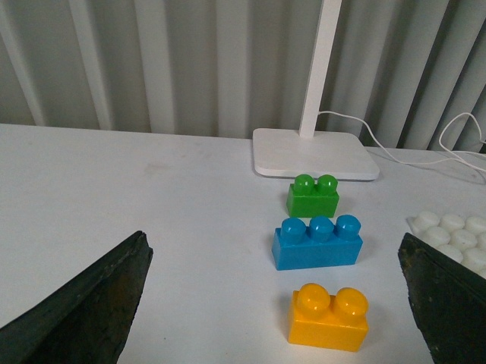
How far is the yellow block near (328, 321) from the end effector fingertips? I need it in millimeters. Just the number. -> 193
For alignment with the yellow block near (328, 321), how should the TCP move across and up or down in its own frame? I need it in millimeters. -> right 64; down 159
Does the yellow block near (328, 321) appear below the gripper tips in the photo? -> yes
